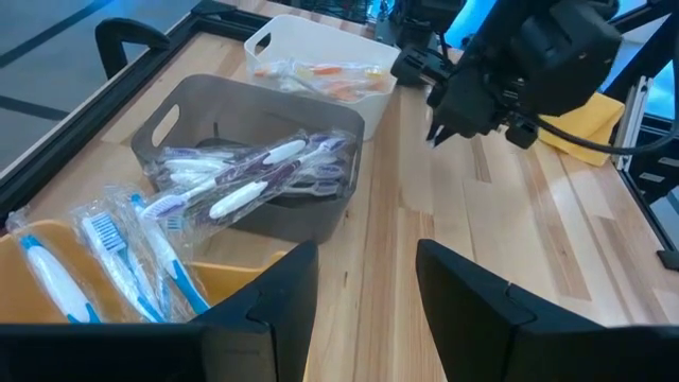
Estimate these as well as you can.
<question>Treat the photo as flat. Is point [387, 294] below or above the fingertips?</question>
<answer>below</answer>
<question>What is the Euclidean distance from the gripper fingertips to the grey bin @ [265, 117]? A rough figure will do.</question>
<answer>approximately 316 mm</answer>
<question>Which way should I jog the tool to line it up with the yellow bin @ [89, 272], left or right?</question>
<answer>left</answer>
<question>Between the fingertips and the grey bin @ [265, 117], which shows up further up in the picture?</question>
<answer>the grey bin @ [265, 117]</answer>
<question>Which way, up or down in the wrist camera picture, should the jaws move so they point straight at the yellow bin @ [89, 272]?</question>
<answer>down</answer>
